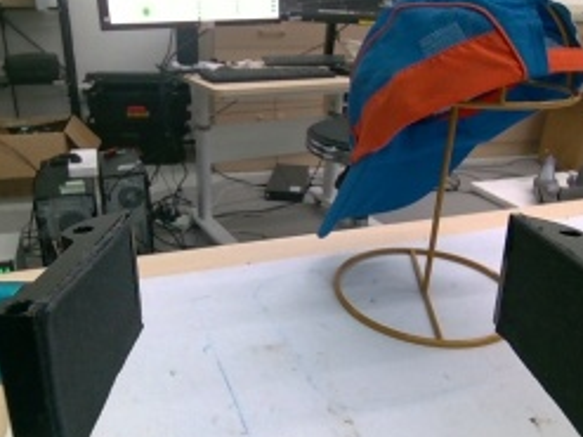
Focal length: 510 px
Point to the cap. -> (442,67)
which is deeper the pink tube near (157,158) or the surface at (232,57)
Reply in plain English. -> This image doesn't seem to have a pink tube in it.
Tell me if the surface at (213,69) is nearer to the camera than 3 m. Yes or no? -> Yes
